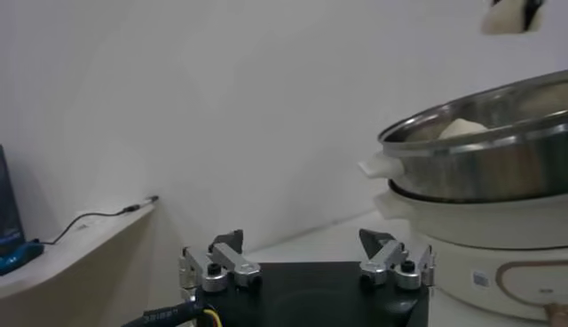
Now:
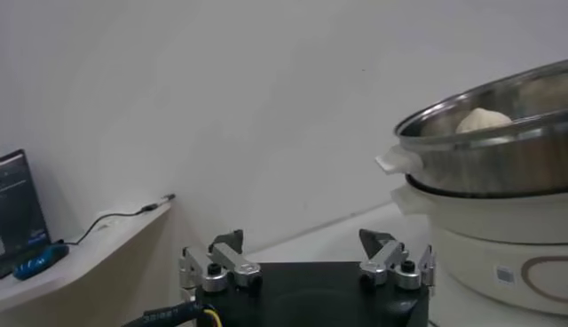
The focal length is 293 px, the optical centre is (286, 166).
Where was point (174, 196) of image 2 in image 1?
[157, 198]
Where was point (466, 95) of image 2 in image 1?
[448, 106]
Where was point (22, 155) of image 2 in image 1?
[1, 151]
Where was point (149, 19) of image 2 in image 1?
[140, 19]
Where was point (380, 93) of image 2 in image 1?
[367, 102]
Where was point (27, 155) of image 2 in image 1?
[4, 151]
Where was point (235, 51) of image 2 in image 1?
[225, 54]
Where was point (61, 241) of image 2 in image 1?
[36, 240]
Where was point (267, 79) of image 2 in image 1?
[256, 83]
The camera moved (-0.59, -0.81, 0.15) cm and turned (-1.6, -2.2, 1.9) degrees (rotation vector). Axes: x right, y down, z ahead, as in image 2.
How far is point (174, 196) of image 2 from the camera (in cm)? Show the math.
Same point in image 1: (157, 198)
Lens distortion: small
Corrected for the turn = (157, 198) rotated by (1.6, 2.2, -1.9) degrees = (172, 193)
Shift in y = 193 - 196 = -3 px, too small to triangulate
Depth: about 73.3 cm
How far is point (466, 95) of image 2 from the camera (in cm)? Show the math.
Same point in image 1: (448, 106)
Lens distortion: small
Corrected for the turn = (448, 106) rotated by (1.6, 2.2, -1.9) degrees = (462, 90)
Shift in y = 90 - 95 = -5 px, too small to triangulate
Depth: about 48.2 cm
